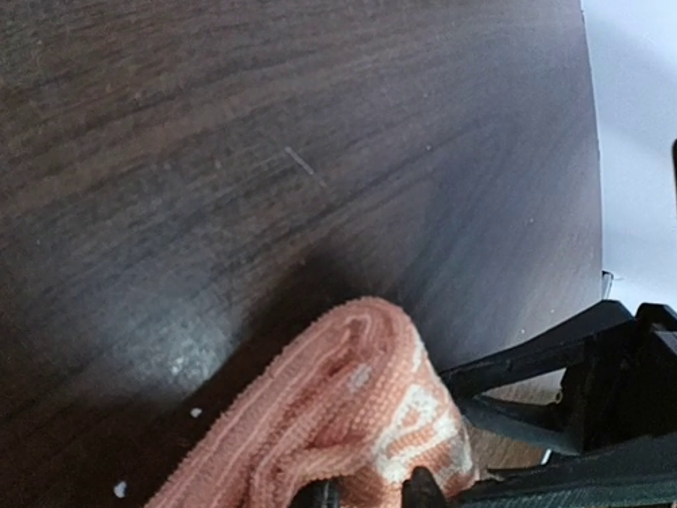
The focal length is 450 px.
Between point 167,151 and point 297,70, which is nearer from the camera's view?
point 167,151

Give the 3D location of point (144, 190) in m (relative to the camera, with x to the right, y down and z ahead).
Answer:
(-0.033, -0.011, 0.071)

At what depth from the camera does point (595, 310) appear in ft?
0.493

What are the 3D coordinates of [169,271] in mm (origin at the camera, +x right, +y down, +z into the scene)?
(-30, 3, 76)

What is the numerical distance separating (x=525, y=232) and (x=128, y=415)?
0.200 metres

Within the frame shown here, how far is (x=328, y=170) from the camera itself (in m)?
0.105

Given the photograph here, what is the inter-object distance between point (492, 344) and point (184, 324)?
0.156 metres

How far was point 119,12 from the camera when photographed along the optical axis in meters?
0.062

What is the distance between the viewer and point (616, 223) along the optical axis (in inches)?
18.14

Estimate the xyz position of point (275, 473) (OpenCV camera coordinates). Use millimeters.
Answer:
(-12, 41, 77)

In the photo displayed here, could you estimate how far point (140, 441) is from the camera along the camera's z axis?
0.239 feet

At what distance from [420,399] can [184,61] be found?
0.082m

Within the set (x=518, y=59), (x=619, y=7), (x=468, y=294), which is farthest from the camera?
(x=619, y=7)

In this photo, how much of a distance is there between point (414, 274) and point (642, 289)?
500 millimetres

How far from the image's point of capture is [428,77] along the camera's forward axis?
13.5 cm

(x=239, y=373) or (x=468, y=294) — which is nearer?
(x=239, y=373)

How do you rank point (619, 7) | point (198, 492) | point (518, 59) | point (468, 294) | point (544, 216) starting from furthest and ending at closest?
point (619, 7) → point (544, 216) → point (518, 59) → point (468, 294) → point (198, 492)

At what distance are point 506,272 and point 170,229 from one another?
0.538 feet

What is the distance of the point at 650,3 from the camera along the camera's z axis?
321 millimetres

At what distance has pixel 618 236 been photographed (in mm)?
468

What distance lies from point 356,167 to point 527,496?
9.3cm

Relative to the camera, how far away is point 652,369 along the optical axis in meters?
0.127

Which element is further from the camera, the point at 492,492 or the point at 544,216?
the point at 544,216
